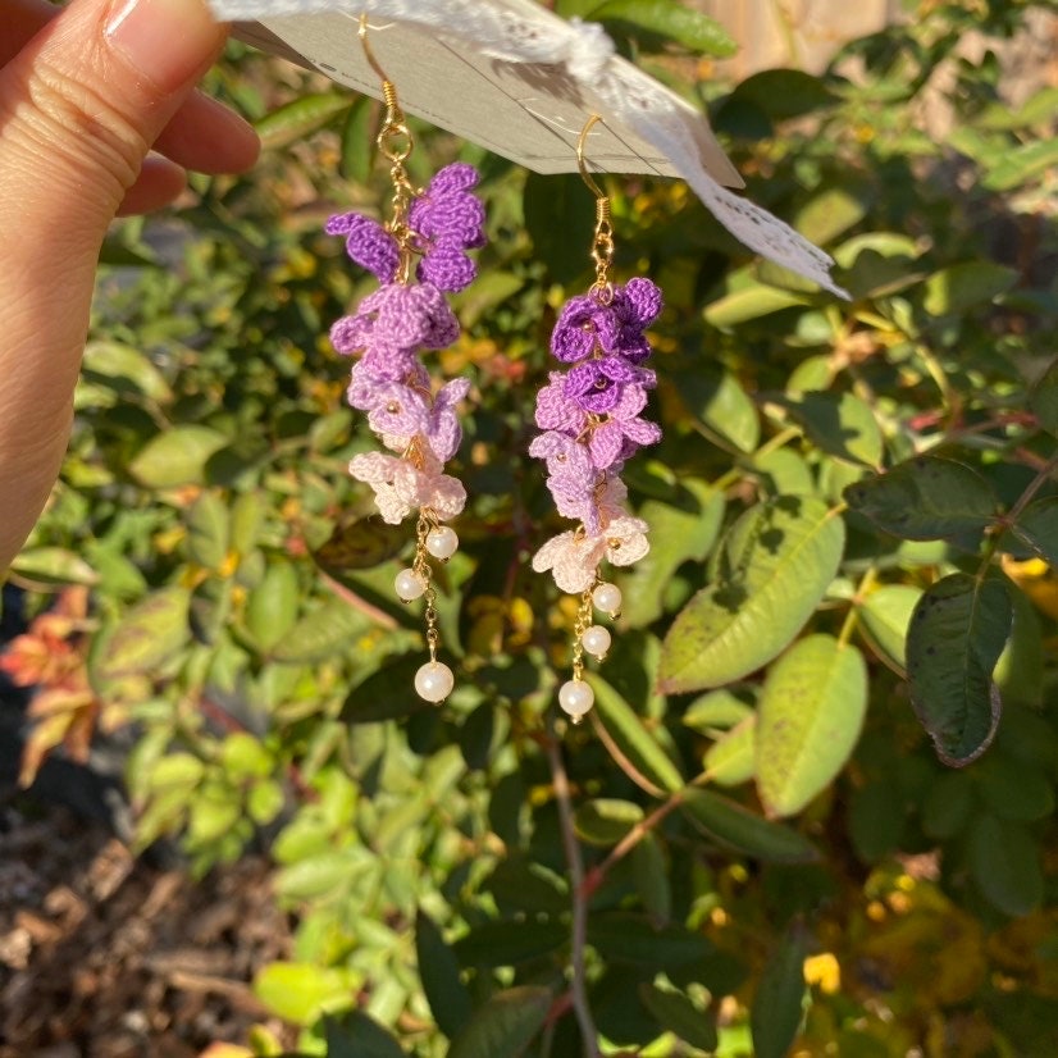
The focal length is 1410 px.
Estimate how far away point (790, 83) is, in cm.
24.1
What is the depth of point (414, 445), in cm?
16.8
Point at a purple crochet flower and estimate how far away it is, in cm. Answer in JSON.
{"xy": [448, 227], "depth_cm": 16.2}
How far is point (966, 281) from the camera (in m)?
0.236
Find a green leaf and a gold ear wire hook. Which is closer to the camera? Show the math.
Green leaf: at (753, 593), depth ≈ 20.3 cm
Gold ear wire hook: at (601, 220), depth ≈ 16.5 cm
Compare the depths: 16.5 < 20.3
Closer: gold ear wire hook
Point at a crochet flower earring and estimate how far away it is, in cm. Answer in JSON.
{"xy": [398, 350], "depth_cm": 15.9}
